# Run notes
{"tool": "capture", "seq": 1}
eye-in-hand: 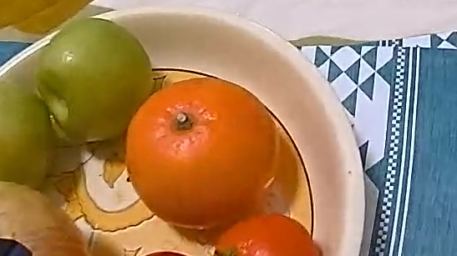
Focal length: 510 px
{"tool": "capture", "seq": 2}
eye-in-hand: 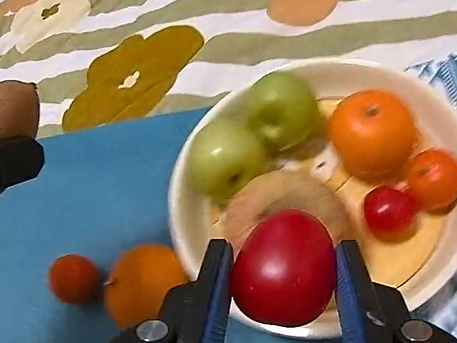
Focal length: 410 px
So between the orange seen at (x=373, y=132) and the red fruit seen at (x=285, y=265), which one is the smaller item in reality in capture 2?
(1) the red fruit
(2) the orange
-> (1)
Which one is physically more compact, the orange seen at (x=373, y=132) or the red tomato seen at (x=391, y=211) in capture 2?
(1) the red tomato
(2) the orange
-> (1)
